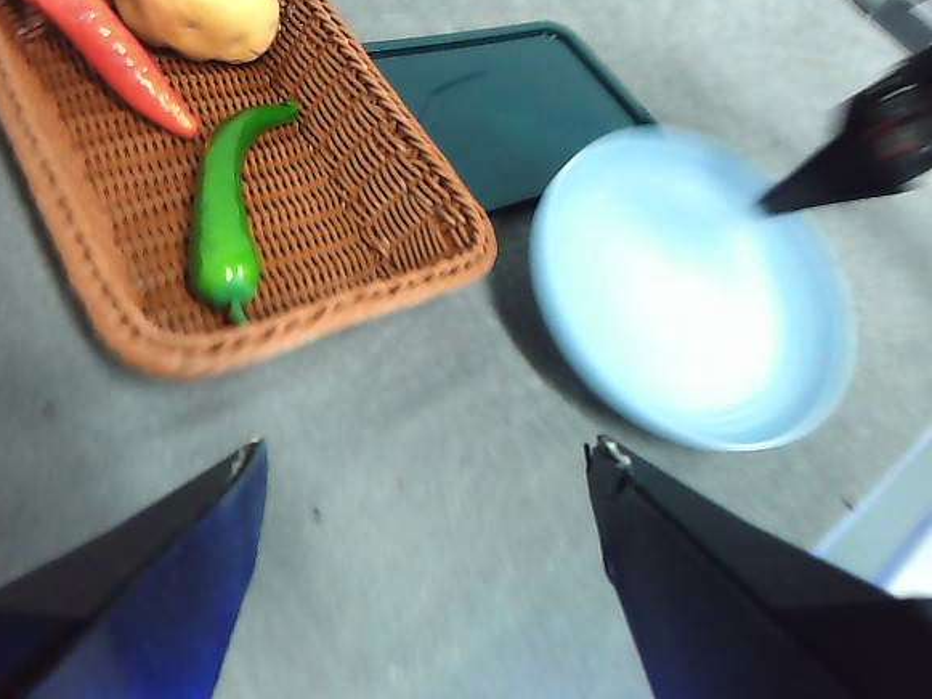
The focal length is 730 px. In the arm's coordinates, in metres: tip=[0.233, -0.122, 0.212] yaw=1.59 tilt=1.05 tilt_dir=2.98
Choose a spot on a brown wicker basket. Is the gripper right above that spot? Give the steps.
Brown wicker basket: pixel (371, 226)
Where the gripper would land: (279, 692)
Error right in the picture ~ 0.018 m
Error up in the picture ~ 0.231 m
Picture right, in the arm's axes = (cos(yaw), sin(yaw)) = (cos(1.59), sin(1.59)) = (-0.019, 1.000)
Picture up, in the arm's axes = (-sin(yaw), cos(yaw)) = (-1.000, -0.019)
Move = error right * picture right + error up * picture up = 0.018 * (-0.019, 1.000) + 0.231 * (-1.000, -0.019) = (-0.231, 0.014) m
New position = tip + move = (0.233, -0.122) + (-0.231, 0.014) = (0.002, -0.108) m
Distance to move = sqrt((-0.231)**2 + 0.014**2) = 0.231 m
Lined up (within 0.02 m)? 0.231 >= 0.02, so no
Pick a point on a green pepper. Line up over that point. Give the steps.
Green pepper: pixel (223, 250)
Where the gripper would land: (279, 692)
Error right in the picture ~ -0.054 m
Error up in the picture ~ 0.172 m
Picture right, in the arm's axes = (cos(yaw), sin(yaw)) = (cos(1.59), sin(1.59)) = (-0.019, 1.000)
Picture up, in the arm's axes = (-sin(yaw), cos(yaw)) = (-1.000, -0.019)
Move = error right * picture right + error up * picture up = -0.054 * (-0.019, 1.000) + 0.172 * (-1.000, -0.019) = (-0.171, -0.057) m
New position = tip + move = (0.233, -0.122) + (-0.171, -0.057) = (0.062, -0.179) m
Distance to move = sqrt((-0.171)**2 + (-0.057)**2) = 0.180 m
Lined up before moving (within 0.02 m)? 0.180 >= 0.02, so no
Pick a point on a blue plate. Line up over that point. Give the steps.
Blue plate: pixel (695, 307)
Where the gripper would land: (279, 692)
Error right in the picture ~ 0.224 m
Error up in the picture ~ 0.222 m
Picture right, in the arm's axes = (cos(yaw), sin(yaw)) = (cos(1.59), sin(1.59)) = (-0.019, 1.000)
Picture up, in the arm's axes = (-sin(yaw), cos(yaw)) = (-1.000, -0.019)
Move = error right * picture right + error up * picture up = 0.224 * (-0.019, 1.000) + 0.222 * (-1.000, -0.019) = (-0.226, 0.220) m
New position = tip + move = (0.233, -0.122) + (-0.226, 0.220) = (0.007, 0.098) m
Distance to move = sqrt((-0.226)**2 + 0.220**2) = 0.315 m
Lined up before moving (within 0.02 m)? 0.315 >= 0.02, so no
